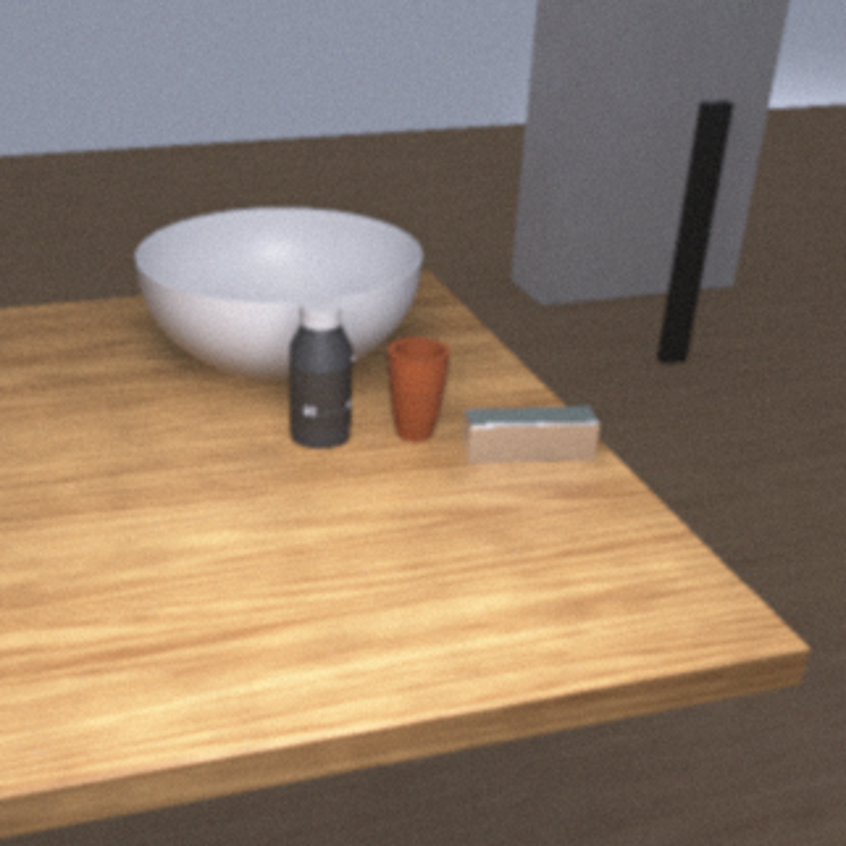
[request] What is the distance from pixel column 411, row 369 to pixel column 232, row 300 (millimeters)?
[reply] approx. 147 millimeters
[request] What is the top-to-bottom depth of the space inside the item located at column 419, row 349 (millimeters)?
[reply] approx. 60 millimeters
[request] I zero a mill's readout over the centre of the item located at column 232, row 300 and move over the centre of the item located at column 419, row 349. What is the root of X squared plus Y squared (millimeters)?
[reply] approx. 188 millimeters
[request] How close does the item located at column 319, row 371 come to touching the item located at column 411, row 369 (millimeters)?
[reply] approx. 26 millimeters
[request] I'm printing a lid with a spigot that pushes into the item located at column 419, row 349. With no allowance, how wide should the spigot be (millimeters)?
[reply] approx. 36 millimeters
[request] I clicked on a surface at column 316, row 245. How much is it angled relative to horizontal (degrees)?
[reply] approx. 73 deg
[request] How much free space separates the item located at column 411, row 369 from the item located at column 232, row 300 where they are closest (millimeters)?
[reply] approx. 47 millimeters
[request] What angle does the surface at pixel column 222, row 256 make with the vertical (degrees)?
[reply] approx. 22 deg
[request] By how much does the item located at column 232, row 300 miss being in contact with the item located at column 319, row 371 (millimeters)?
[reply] approx. 20 millimeters
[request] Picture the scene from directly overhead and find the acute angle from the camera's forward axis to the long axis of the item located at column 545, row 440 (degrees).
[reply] approx. 81 deg
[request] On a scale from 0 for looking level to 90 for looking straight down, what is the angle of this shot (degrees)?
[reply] approx. 27 deg
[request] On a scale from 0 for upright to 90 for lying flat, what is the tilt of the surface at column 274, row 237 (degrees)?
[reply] approx. 13 deg
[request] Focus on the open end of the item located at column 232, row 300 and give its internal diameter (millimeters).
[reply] approx. 235 millimeters
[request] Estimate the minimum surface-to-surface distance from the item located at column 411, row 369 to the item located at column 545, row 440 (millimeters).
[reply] approx. 20 millimeters
